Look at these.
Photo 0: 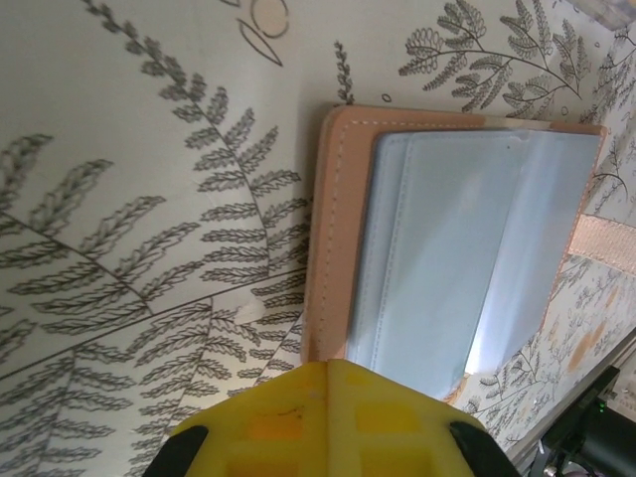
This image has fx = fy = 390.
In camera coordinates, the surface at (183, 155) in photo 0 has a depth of 2.5in.
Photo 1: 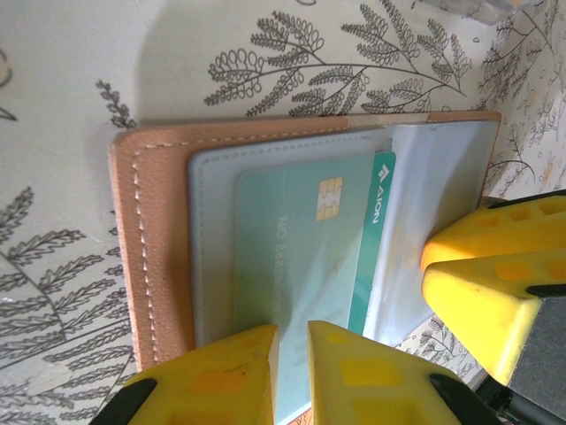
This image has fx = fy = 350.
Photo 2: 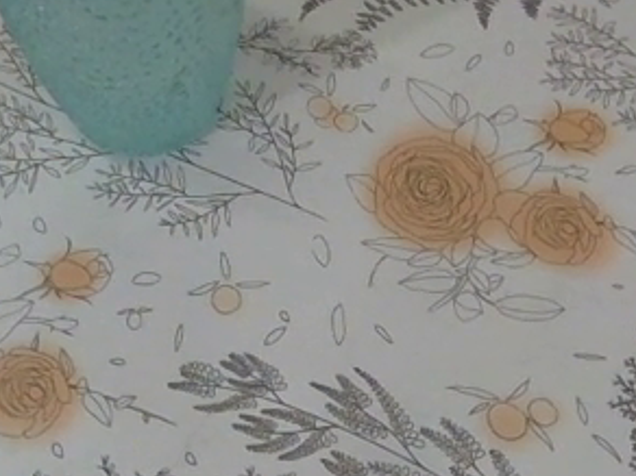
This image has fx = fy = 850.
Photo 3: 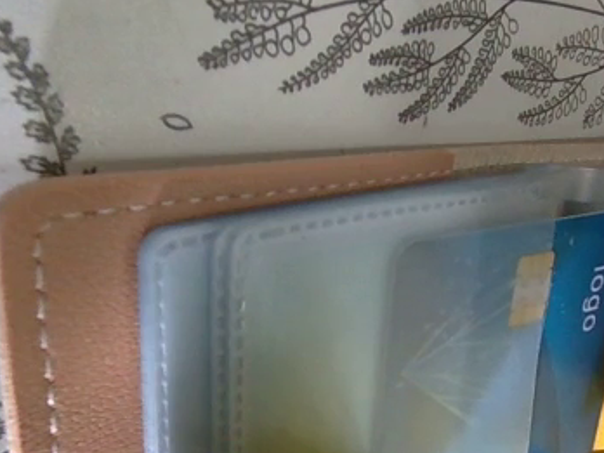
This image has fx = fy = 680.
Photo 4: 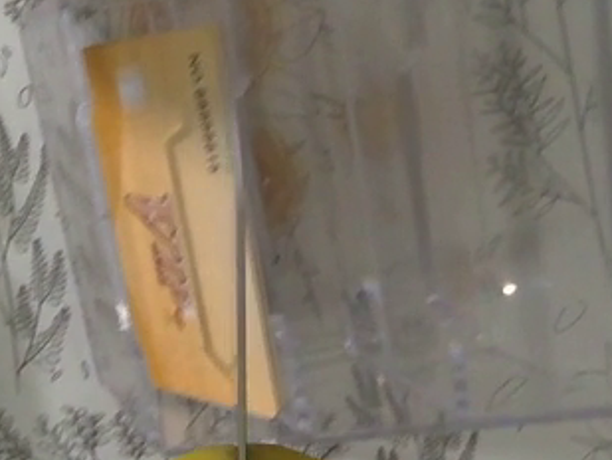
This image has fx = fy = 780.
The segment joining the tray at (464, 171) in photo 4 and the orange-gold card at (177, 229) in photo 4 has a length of 3.2in.
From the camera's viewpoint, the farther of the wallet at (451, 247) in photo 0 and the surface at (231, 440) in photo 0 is the wallet at (451, 247) in photo 0.
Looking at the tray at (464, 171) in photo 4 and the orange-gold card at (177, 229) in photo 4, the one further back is the tray.
